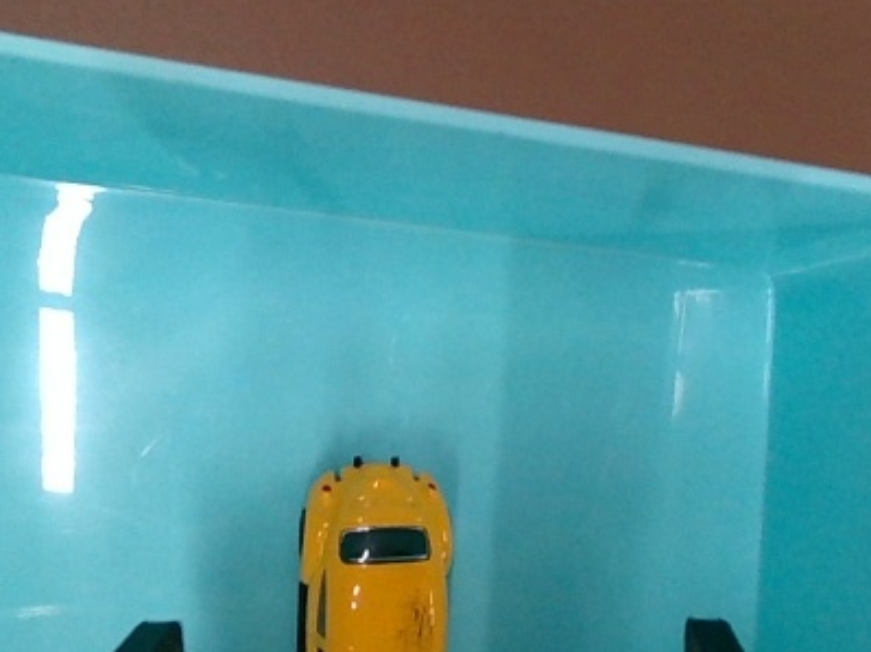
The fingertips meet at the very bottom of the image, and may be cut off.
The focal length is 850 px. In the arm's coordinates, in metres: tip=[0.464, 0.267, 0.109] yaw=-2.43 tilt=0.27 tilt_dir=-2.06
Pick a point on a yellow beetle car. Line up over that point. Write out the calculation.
Yellow beetle car: pixel (374, 526)
Spot straight below the gripper: (385, 538)
Gap right in the picture ≈ -0.002 m
Gap up in the picture ≈ 0.003 m
Picture right, in the arm's axes = (cos(yaw), sin(yaw)) = (cos(-2.43), sin(-2.43)) = (-0.757, -0.653)
Picture up, in the arm's axes = (-sin(yaw), cos(yaw)) = (0.653, -0.757)
Move = gap right × picture right + gap up × picture up = -0.002 × (-0.757, -0.653) + 0.003 × (0.653, -0.757) = (0.003, -0.001) m
New position = tip + move = (0.464, 0.267) + (0.003, -0.001) = (0.467, 0.266) m
Length of the move = √(0.003² + (-0.001)²) = 0.003 m
Already lined up (within 0.02 m)? 0.003 < 0.02, so yes
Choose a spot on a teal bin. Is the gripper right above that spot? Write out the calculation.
Teal bin: pixel (105, 295)
Spot straight below the gripper: (385, 538)
Gap right in the picture ≈ -0.080 m
Gap up in the picture ≈ 0.073 m
Picture right, in the arm's axes = (cos(yaw), sin(yaw)) = (cos(-2.43), sin(-2.43)) = (-0.757, -0.653)
Picture up, in the arm's axes = (-sin(yaw), cos(yaw)) = (0.653, -0.757)
Move = gap right × picture right + gap up × picture up = -0.080 × (-0.757, -0.653) + 0.073 × (0.653, -0.757) = (0.108, -0.003) m
New position = tip + move = (0.464, 0.267) + (0.108, -0.003) = (0.572, 0.264) m
Length of the move = √(0.108² + (-0.003)²) = 0.108 m
Lined up (within 0.02 m)? 0.108 ≥ 0.02, so no
